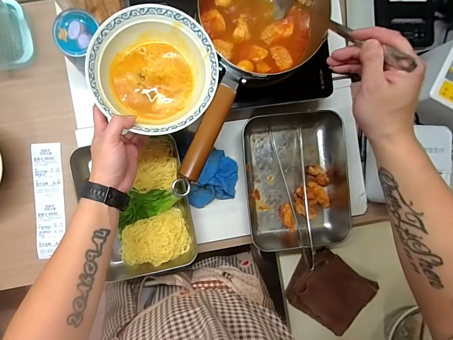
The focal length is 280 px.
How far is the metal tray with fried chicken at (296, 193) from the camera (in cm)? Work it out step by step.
Opposite edges: (297, 112), (297, 250)
Real size: about 27.1 cm
Size in the image = 250 - 112 = 138 px
Distance from the camera = focal length * real size / size in the image = 280 * 27.1 / 138 = 55.0 cm
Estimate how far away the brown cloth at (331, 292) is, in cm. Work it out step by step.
Opposite edges: (299, 260), (366, 306)
Real size: about 18.5 cm
Size in the image = sqrt((366 - 299)^2 + (306 - 260)^2) = 81 px
Distance from the camera = focal length * real size / size in the image = 280 * 18.5 / 81 = 64.0 cm
